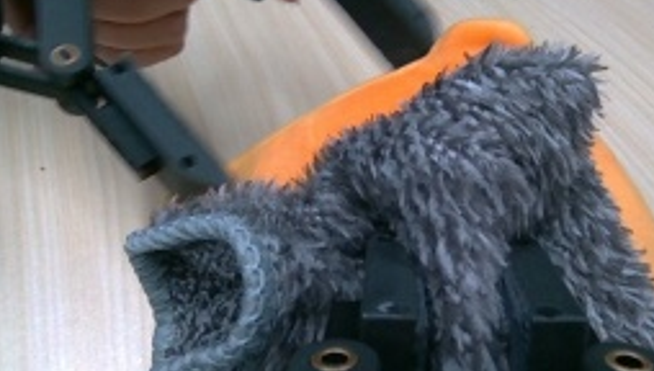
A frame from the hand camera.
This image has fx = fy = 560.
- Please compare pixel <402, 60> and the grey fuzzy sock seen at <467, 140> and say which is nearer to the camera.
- That would be the grey fuzzy sock seen at <467, 140>.
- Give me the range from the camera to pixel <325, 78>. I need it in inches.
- Estimated at 12.7 in.
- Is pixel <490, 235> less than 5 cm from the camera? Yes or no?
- no
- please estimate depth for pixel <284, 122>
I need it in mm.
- That's 294 mm.
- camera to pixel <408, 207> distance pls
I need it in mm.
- Depth: 84 mm.
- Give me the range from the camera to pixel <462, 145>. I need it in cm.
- Close to 8.6 cm.
